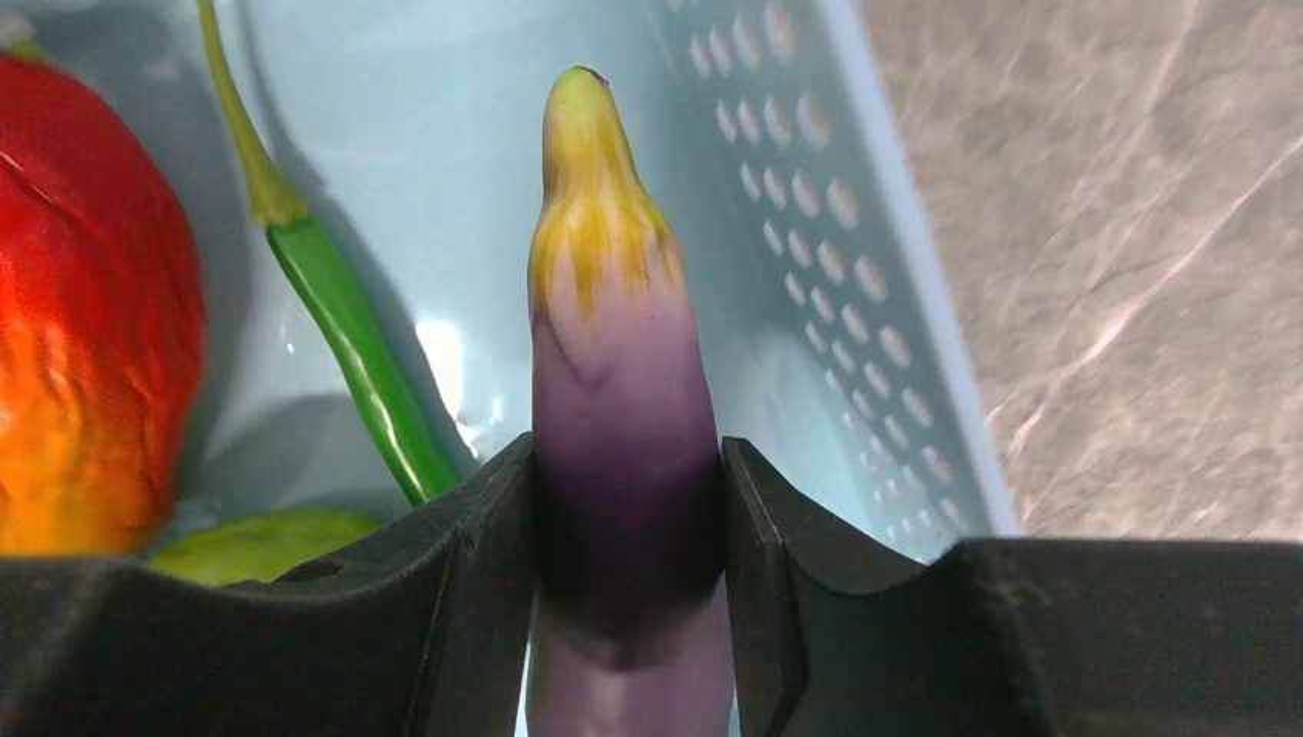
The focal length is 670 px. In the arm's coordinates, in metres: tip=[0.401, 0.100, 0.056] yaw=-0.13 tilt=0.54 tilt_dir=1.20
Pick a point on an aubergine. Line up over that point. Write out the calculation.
Aubergine: at (624, 384)
Going straight down, the gripper lands at: (637, 449)
Error right in the image: about -0.004 m
Error up in the image: about 0.026 m
Image right, in the arm's axes = (cos(yaw), sin(yaw)) = (cos(-0.13), sin(-0.13)) = (0.992, -0.130)
Image up, in the arm's axes = (-sin(yaw), cos(yaw)) = (0.130, 0.992)
Move = error right * image right + error up * image up = -0.004 * (0.992, -0.130) + 0.026 * (0.130, 0.992) = (-0.001, 0.026) m
New position = tip + move = (0.401, 0.100) + (-0.001, 0.026) = (0.400, 0.126) m
Distance to move = sqrt((-0.001)^2 + 0.026^2) = 0.026 m
Lined up before moving (within 0.02 m)? 0.026 >= 0.02, so no
